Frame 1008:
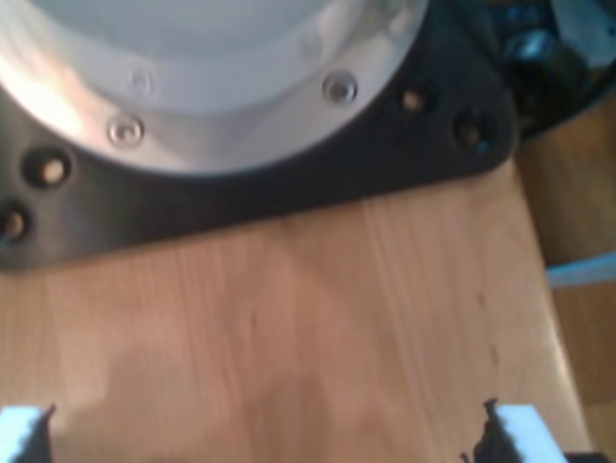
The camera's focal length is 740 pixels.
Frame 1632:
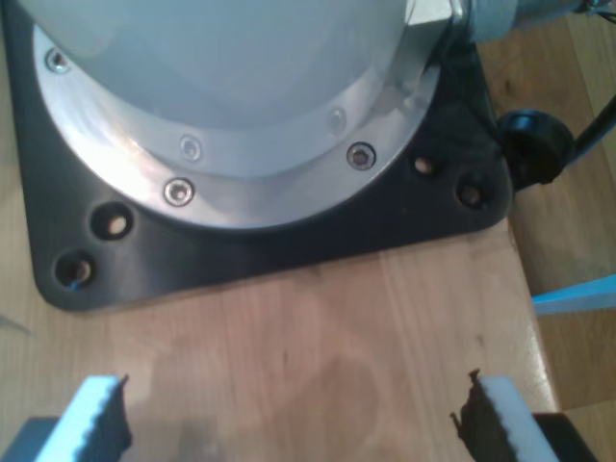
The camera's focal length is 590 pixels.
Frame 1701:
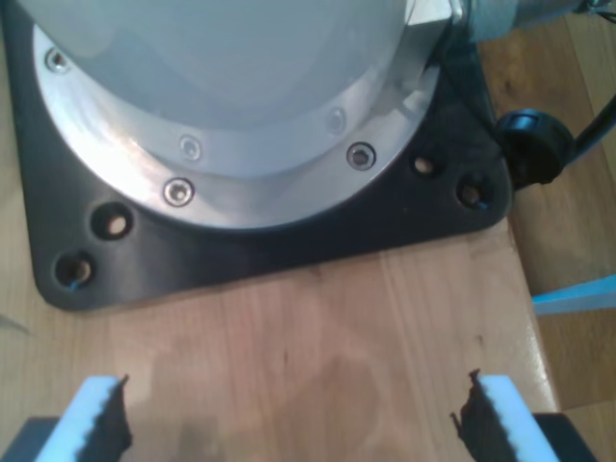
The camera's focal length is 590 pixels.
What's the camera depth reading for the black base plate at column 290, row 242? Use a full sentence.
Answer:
The black base plate at column 290, row 242 has a depth from the camera of 16.8 centimetres.
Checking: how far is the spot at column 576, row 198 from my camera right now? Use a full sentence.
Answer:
The range from the camera to the spot at column 576, row 198 is 105.5 centimetres.
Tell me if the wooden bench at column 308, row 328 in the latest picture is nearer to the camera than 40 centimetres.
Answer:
Yes.
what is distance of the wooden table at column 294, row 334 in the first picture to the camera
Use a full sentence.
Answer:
Seen from the camera, the wooden table at column 294, row 334 in the first picture lies at a depth of 19.1 centimetres.
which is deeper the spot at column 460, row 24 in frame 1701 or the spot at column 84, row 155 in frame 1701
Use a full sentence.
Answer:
Between the spot at column 460, row 24 in frame 1701 and the spot at column 84, row 155 in frame 1701, the one lying at greater depth is the spot at column 84, row 155 in frame 1701.
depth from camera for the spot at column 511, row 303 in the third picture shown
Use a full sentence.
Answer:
The spot at column 511, row 303 in the third picture shown has a depth from the camera of 18.2 centimetres.
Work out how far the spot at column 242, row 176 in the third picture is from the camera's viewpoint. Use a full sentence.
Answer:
From the lens, the spot at column 242, row 176 in the third picture is about 13.7 centimetres away.
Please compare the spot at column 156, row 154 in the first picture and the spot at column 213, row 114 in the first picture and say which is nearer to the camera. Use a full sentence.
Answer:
Between the spot at column 213, row 114 in the first picture and the spot at column 156, row 154 in the first picture, the nearer to the camera turns out to be the spot at column 213, row 114 in the first picture.
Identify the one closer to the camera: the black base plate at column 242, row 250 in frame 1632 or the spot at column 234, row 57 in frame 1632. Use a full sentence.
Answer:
Between the spot at column 234, row 57 in frame 1632 and the black base plate at column 242, row 250 in frame 1632, the nearer to the camera turns out to be the spot at column 234, row 57 in frame 1632.
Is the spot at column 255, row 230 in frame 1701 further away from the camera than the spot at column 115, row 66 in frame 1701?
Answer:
Yes.
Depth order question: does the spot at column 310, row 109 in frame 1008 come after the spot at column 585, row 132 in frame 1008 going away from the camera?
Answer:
No.
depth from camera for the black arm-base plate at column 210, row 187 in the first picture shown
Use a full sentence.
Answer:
The black arm-base plate at column 210, row 187 in the first picture shown lies at roughly 17.9 centimetres from the camera.
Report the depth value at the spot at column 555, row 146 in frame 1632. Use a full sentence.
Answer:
The distance from the camera to the spot at column 555, row 146 in frame 1632 is 18.3 centimetres.
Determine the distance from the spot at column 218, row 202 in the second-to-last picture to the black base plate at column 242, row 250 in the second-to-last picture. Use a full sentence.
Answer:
The segment joining the spot at column 218, row 202 in the second-to-last picture and the black base plate at column 242, row 250 in the second-to-last picture has a length of 1.6 centimetres.
